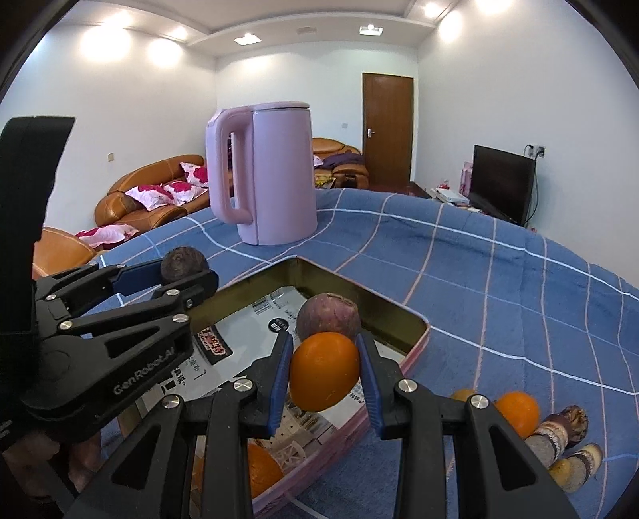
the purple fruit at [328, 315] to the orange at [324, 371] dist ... 6.7 cm.
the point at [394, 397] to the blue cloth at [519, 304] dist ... 26.4 cm.
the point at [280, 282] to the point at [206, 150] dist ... 19.3 cm.
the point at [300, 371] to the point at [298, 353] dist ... 0.8 cm.
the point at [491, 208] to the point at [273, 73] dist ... 395.7 cm.
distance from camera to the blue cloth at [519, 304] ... 22.5 cm.
